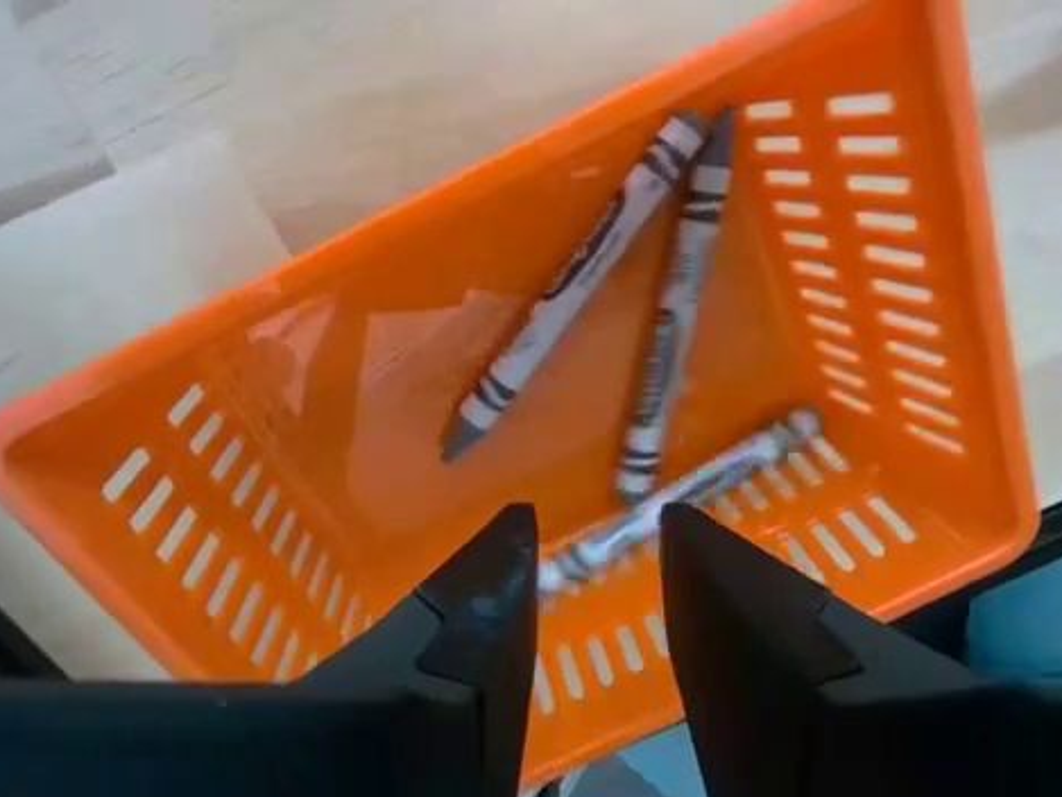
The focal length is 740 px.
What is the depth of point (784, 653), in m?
0.065
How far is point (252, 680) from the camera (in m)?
0.139
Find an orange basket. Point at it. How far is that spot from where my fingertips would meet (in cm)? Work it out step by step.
Where the fingertips would meet: pixel (607, 542), depth ≈ 11.0 cm
Orange basket: pixel (897, 318), depth ≈ 14.0 cm
Forward = object depth - fingertip depth = 14.0 - 11.0 = 3.0 cm
Right of the fingertips ≈ 5.9 cm
Down from the fingertips ≈ -3.7 cm
Distance = √(forward² + right² + down²) = √(3.0² + 5.9² + (-3.7)²) = 7.6 cm
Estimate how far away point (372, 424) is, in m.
0.171
